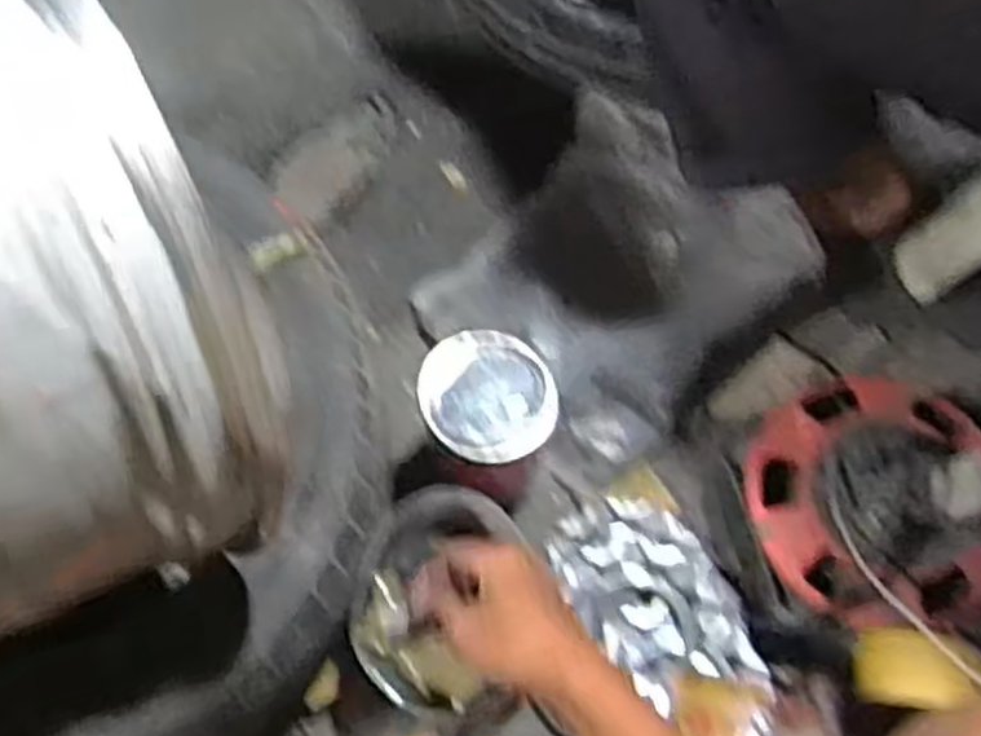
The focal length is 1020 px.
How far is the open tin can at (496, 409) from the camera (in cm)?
84.0
